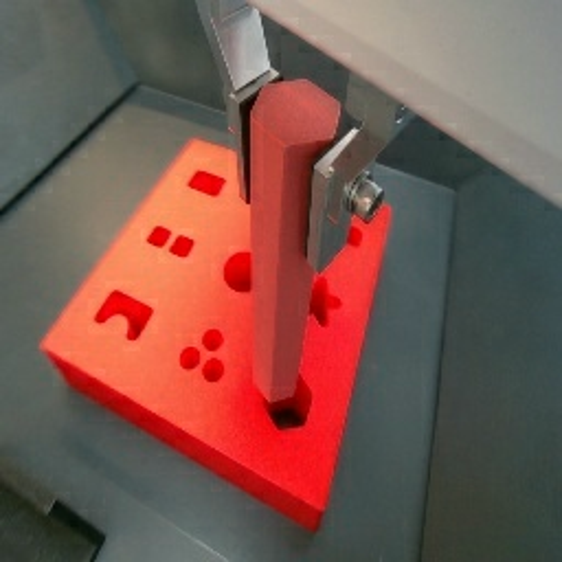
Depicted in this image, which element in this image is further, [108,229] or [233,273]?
[108,229]

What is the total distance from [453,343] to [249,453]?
20.4 cm

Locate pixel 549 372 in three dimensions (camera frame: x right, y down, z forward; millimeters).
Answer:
(191, 48, 236)

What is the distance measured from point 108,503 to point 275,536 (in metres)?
0.126

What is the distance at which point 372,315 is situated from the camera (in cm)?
34.0

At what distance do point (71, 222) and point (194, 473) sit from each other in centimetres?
27.2

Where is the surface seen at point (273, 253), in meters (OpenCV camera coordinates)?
(-0.001, -0.009, 0.151)

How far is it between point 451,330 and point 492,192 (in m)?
0.145

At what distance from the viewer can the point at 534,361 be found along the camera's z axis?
0.811ft

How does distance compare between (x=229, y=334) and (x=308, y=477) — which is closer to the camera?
(x=308, y=477)

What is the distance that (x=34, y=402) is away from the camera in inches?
11.43

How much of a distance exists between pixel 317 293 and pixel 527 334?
0.539ft

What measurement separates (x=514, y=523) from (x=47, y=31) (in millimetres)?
640

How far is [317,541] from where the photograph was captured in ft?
0.801

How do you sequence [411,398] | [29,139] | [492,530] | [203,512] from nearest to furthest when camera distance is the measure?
[492,530], [203,512], [411,398], [29,139]

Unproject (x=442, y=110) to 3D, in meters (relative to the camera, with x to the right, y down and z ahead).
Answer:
(0.034, -0.026, 0.068)

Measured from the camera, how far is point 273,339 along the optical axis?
0.612 ft

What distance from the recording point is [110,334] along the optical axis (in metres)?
0.266

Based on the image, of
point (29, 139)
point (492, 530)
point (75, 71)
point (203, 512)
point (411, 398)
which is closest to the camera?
point (492, 530)

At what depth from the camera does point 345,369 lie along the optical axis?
0.838 feet

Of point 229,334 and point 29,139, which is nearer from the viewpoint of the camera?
point 229,334

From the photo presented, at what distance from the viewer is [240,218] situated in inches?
13.05

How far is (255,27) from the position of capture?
12.5 centimetres
